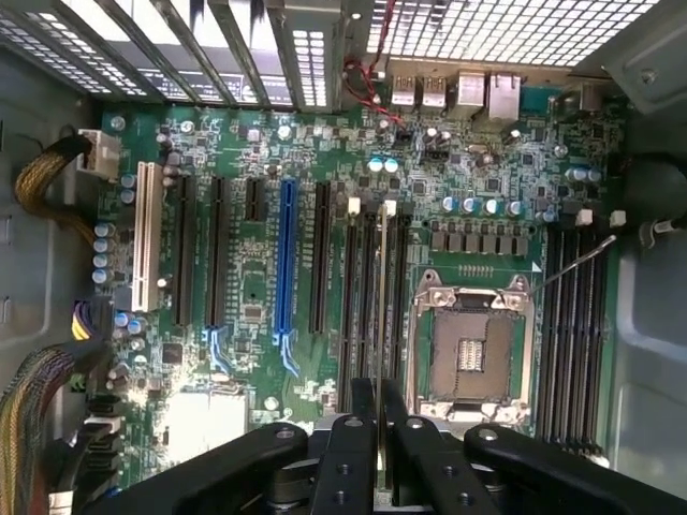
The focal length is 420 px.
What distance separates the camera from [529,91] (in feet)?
0.81

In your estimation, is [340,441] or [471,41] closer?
[340,441]

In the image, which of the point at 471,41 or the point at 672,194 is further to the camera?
the point at 672,194

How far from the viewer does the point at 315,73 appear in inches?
7.84

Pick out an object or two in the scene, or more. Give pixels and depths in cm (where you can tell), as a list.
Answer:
- CPU socket [473,344]: 26.0 cm
- ram [380,302]

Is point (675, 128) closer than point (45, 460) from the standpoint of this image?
No

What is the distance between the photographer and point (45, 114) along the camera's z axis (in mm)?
216

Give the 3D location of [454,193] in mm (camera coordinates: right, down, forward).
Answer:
(69, -42, 259)

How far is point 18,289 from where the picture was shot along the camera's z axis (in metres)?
0.20

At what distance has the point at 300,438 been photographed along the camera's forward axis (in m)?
0.10

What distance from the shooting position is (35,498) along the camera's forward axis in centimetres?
18.4

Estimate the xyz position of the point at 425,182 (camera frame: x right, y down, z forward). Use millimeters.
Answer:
(51, -49, 259)

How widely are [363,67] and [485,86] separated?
69mm

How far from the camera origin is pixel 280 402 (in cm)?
25.9

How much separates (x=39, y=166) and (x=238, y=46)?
0.337 feet

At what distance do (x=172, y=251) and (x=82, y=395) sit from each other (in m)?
0.10

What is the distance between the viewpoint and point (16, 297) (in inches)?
7.99

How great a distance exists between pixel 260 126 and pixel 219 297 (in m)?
0.11
